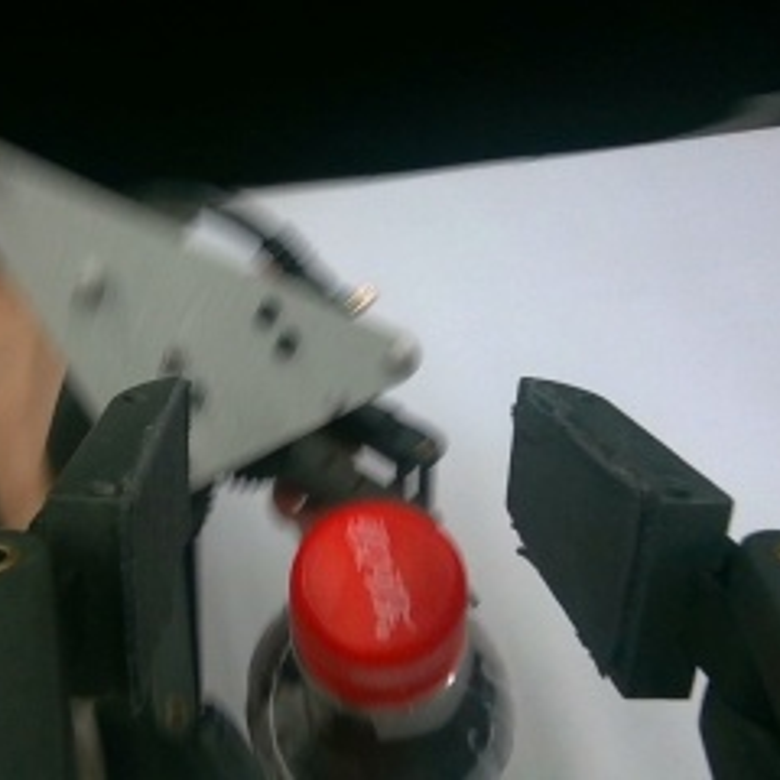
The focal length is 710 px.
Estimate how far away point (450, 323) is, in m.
0.42
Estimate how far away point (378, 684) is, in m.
0.12
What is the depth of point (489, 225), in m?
0.47
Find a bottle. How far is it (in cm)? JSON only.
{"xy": [378, 693], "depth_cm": 11.9}
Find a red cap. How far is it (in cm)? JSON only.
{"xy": [378, 576], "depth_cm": 12.1}
